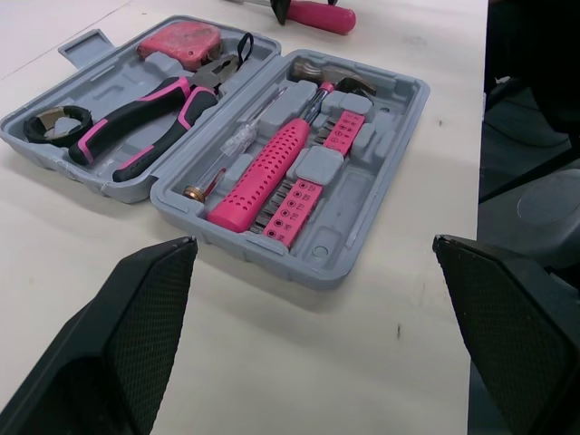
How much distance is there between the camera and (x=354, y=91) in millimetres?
277

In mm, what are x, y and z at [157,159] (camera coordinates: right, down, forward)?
(-80, -35, 213)

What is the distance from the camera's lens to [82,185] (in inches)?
8.67

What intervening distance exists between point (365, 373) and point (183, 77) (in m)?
0.231

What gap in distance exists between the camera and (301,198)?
0.200 m

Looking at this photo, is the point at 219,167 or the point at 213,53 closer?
the point at 219,167

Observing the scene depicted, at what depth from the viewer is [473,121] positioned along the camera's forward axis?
279mm

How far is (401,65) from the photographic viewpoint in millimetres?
328

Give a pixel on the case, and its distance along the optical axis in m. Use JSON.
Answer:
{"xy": [246, 153], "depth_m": 0.232}

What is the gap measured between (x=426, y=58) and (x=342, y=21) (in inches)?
3.65

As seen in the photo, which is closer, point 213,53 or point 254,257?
point 254,257

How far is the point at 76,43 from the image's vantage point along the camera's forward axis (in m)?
0.269

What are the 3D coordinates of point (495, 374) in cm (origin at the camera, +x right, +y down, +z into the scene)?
(4.3, 3.3, 7.4)

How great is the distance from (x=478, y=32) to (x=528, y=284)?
1.349ft

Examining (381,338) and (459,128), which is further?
(459,128)

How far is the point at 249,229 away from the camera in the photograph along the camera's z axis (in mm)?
189

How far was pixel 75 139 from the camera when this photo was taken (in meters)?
0.229

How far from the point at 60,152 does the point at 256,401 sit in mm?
185
